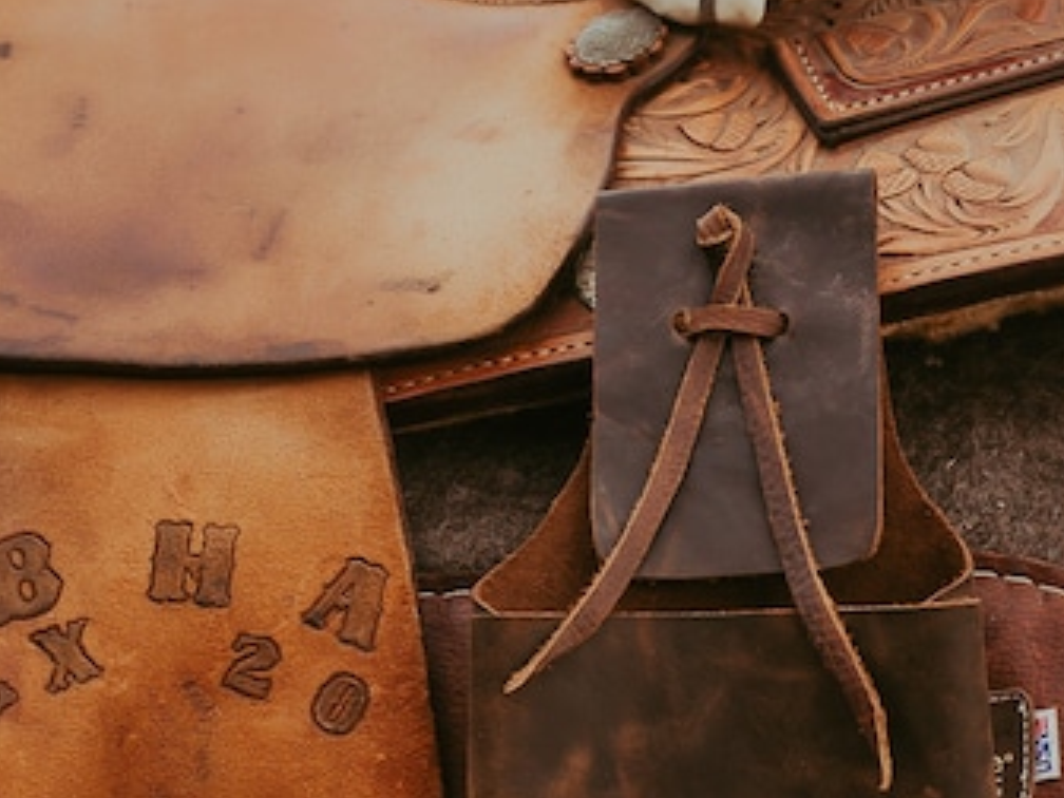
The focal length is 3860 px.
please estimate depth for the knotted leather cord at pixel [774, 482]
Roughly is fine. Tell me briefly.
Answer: About 4 feet from the camera.
